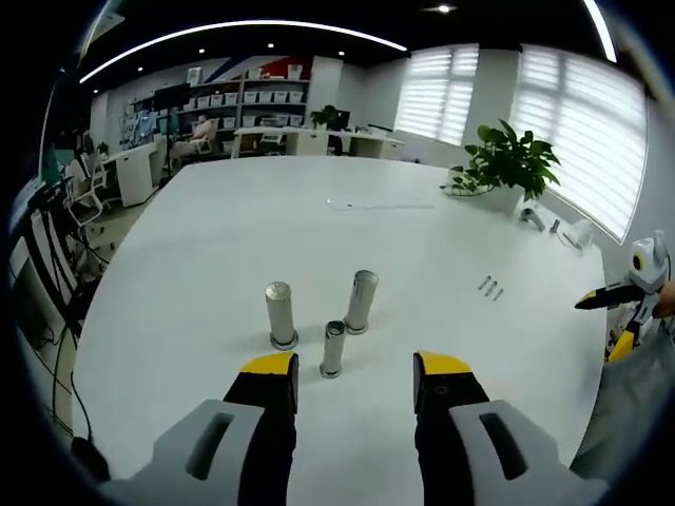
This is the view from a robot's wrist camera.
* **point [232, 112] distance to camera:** 352.0 cm
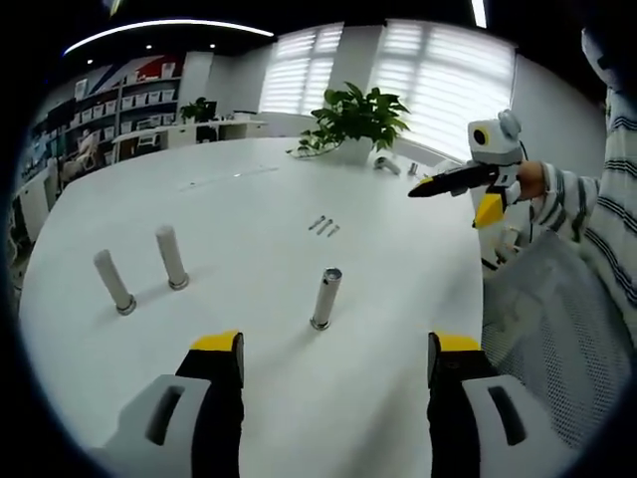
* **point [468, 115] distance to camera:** 162.1 cm
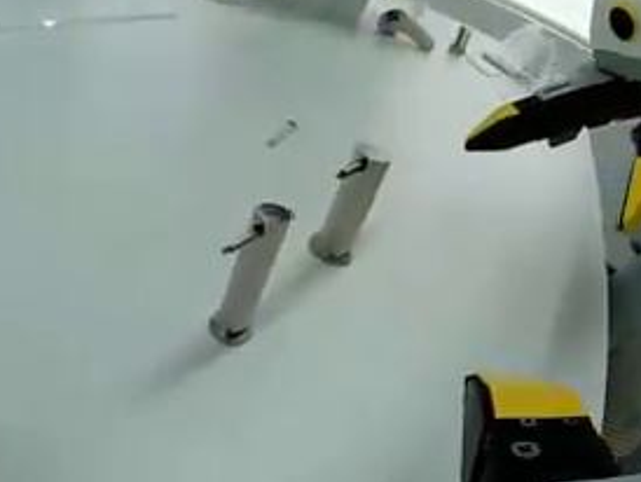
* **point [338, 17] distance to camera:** 87.8 cm
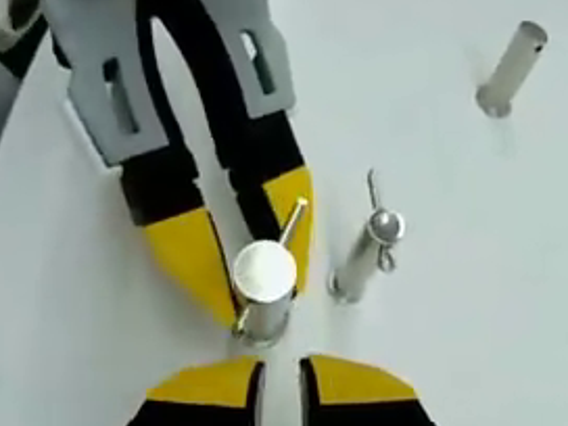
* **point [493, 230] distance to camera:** 21.9 cm
